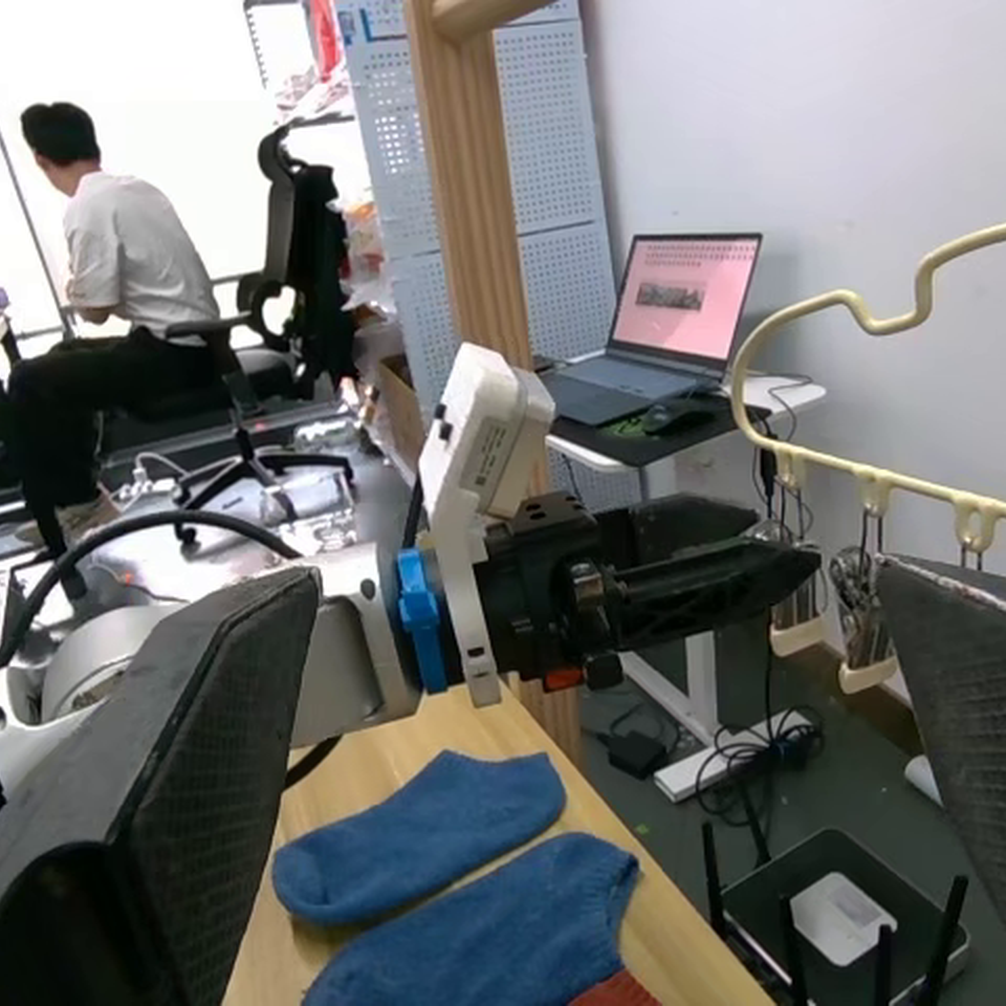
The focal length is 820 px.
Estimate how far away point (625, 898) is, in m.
0.44
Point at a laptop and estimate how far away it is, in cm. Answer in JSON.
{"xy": [688, 281], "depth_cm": 156.0}
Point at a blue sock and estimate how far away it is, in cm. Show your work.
Location: (466, 812)
Edge pixels: (285, 906), (548, 762)
Apparent size = sqrt((548 - 285)^2 + (906 - 762)^2) = 300 px
Physical size: about 18.1 cm
Distance from the camera = focal length * physical size / apparent size = 820 * 18.1 / 300 = 49.5 cm
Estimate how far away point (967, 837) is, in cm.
8.6
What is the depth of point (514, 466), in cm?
26.5
